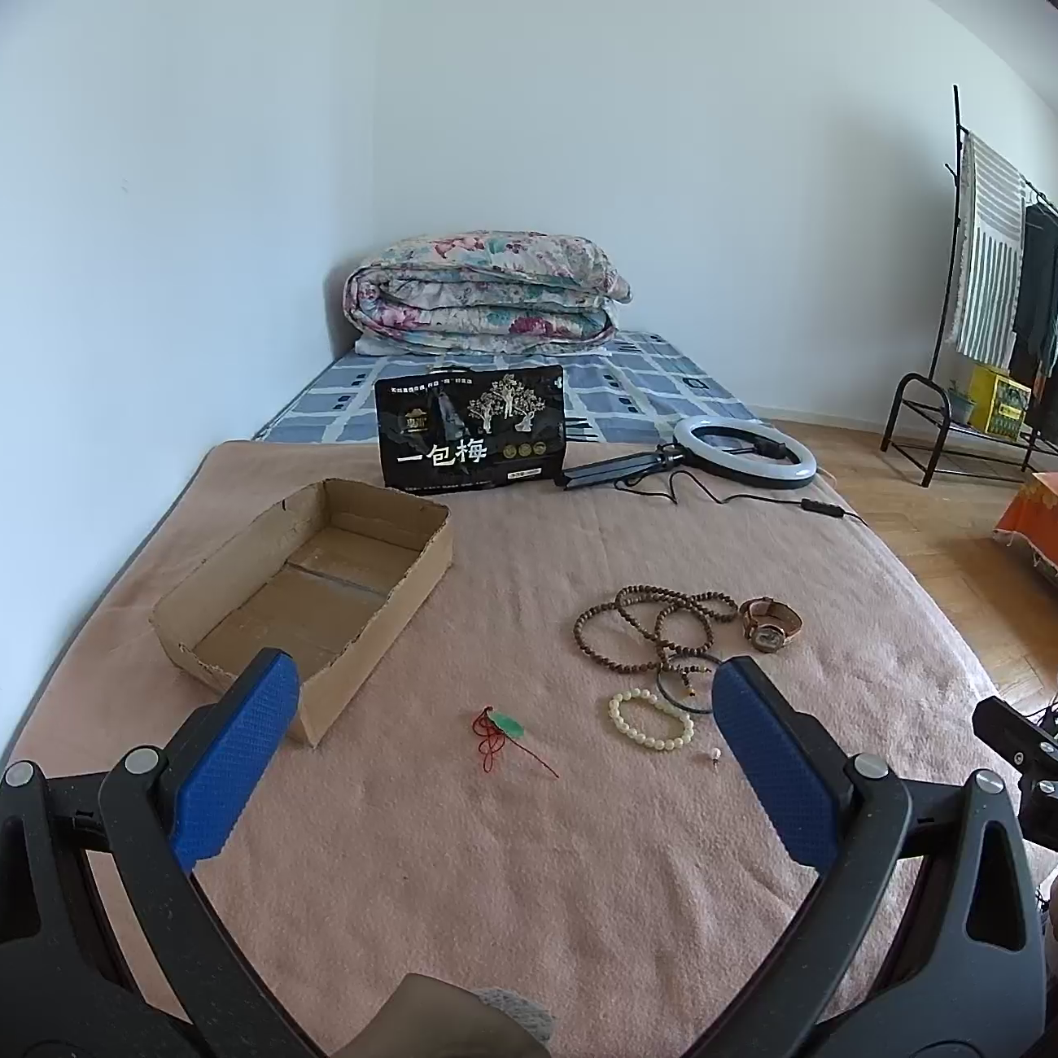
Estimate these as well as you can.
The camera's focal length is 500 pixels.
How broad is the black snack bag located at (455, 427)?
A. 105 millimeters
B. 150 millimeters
B
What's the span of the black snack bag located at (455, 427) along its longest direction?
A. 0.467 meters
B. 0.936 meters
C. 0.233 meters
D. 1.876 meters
C
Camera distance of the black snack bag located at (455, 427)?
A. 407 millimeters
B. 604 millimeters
B
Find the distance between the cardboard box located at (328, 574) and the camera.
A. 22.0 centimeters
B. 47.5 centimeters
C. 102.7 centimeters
B
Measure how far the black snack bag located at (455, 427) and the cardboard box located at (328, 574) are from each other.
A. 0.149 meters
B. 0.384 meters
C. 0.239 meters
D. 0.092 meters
C
